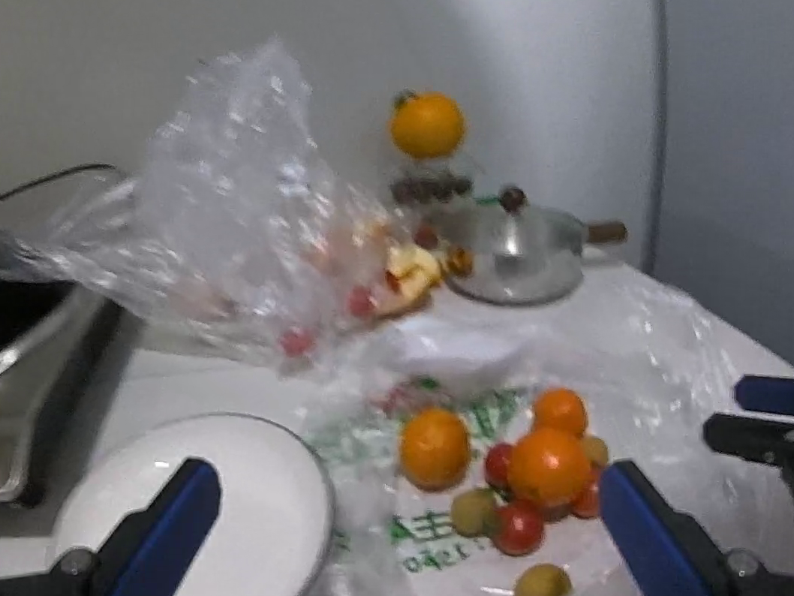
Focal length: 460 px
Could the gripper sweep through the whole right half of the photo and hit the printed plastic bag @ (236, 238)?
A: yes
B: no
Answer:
B
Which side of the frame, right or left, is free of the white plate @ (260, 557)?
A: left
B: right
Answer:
B
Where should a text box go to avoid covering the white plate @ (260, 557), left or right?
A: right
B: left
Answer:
A
